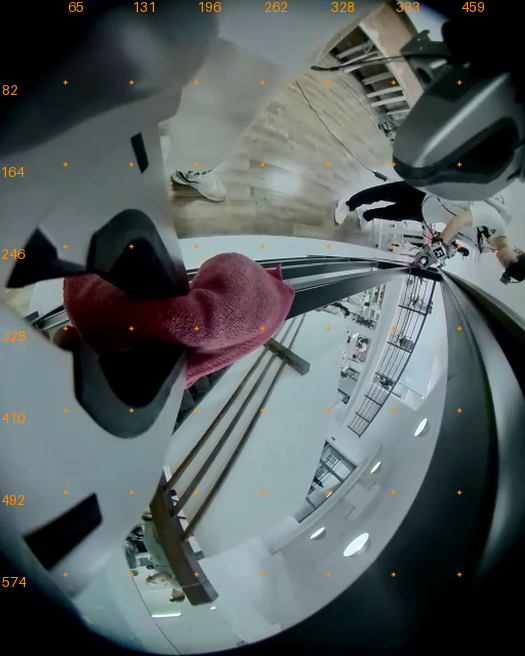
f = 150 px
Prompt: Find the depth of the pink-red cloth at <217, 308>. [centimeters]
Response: 8.7 cm.

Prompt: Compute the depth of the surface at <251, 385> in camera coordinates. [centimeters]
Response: The surface at <251, 385> sits about 196.4 cm away.

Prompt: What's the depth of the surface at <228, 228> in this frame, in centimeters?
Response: Maybe 84.0 cm.

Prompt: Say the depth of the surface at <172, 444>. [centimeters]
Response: Looks like 115.1 cm.

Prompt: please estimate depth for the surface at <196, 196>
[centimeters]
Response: Its depth is about 68.0 cm.

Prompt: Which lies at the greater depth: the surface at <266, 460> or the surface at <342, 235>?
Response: The surface at <342, 235> is farther.

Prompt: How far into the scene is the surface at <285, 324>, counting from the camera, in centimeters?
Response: 349.6 cm.

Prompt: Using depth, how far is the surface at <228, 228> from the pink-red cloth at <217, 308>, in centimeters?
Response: Estimated: 95.5 cm.

